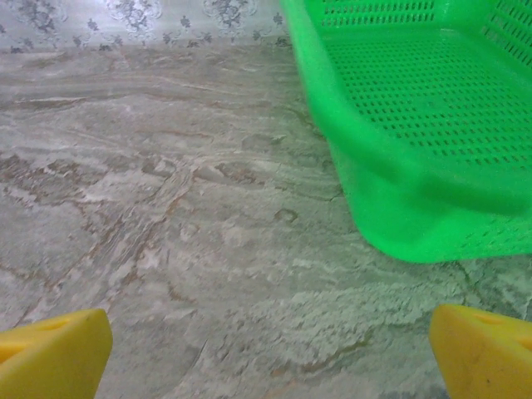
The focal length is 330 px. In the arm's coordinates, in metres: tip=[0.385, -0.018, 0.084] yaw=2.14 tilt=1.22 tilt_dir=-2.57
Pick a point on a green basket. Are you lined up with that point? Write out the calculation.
Green basket: pixel (418, 86)
Going straight down, the gripper lands at: (273, 390)
Gap right in the picture ≈ 0.142 m
Gap up in the picture ≈ 0.243 m
Picture right, in the arm's axes = (cos(yaw), sin(yaw)) = (cos(2.14), sin(2.14)) = (-0.539, 0.842)
Picture up, in the arm's axes = (-sin(yaw), cos(yaw)) = (-0.842, -0.539)
Move = gap right · picture right + gap up · picture up = 0.142 · (-0.539, 0.842) + 0.243 · (-0.842, -0.539) = (-0.281, -0.011) m
Goal = tip + move = (0.385, -0.018) + (-0.281, -0.011) = (0.104, -0.029) m
Length of the move = √((-0.281)² + (-0.011)²) = 0.281 m
Lined up (within 0.02 m)? 0.281 ≥ 0.02, so no
